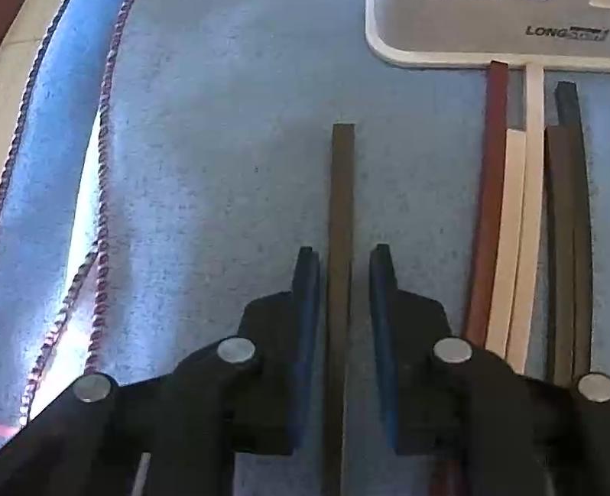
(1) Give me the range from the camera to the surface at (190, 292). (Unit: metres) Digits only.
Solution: 0.127
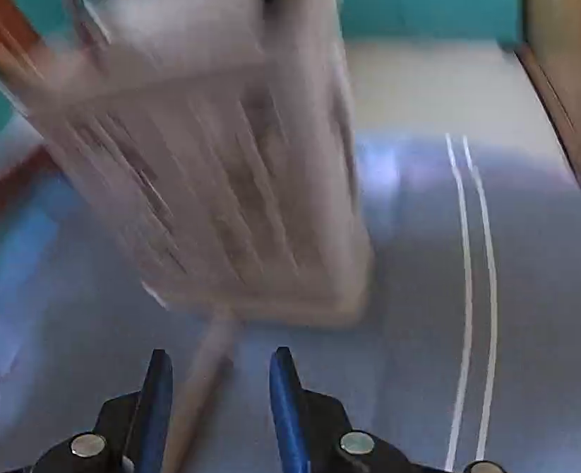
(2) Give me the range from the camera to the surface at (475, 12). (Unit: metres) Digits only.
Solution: 1.147
